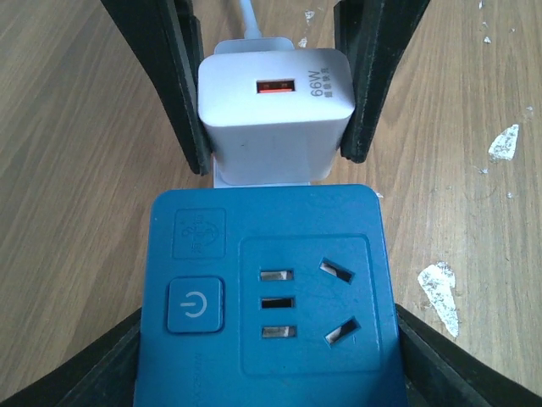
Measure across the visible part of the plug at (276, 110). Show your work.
True size ≈ 4.9 cm
Edge pixels: (198, 113), (354, 108)
Apparent size = √((354 - 198)² + (113 - 108)²) = 156 px
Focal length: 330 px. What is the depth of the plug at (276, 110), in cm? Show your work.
Distance from the camera = focal length · true size / apparent size = 330 · 4.9 / 156 = 10.4 cm
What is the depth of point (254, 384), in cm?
7.1
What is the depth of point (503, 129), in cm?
19.1
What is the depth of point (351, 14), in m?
0.12
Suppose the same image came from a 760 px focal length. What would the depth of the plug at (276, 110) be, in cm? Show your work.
Distance from the camera = focal length · true size / apparent size = 760 · 4.9 / 156 = 23.9 cm
